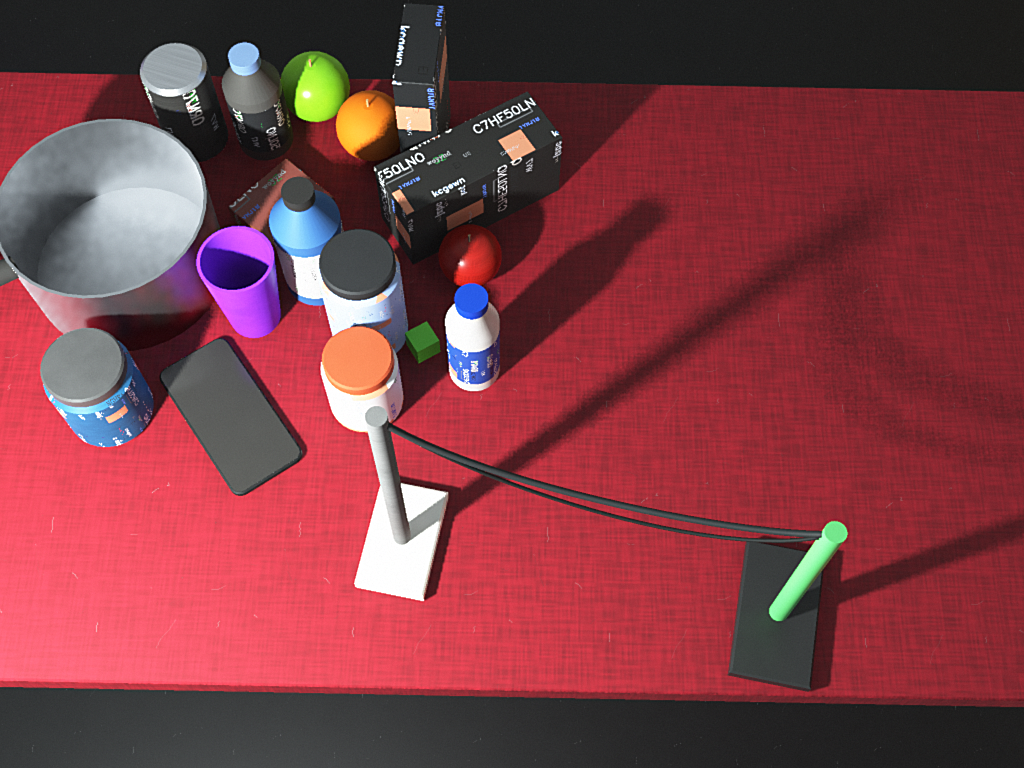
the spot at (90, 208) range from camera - 4.5 feet
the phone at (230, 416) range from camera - 4.2 feet
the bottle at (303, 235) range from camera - 4.0 feet
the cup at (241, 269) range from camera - 4.2 feet
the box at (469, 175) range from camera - 4.2 feet
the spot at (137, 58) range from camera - 8.4 feet
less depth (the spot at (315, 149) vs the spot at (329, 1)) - The spot at (315, 149)
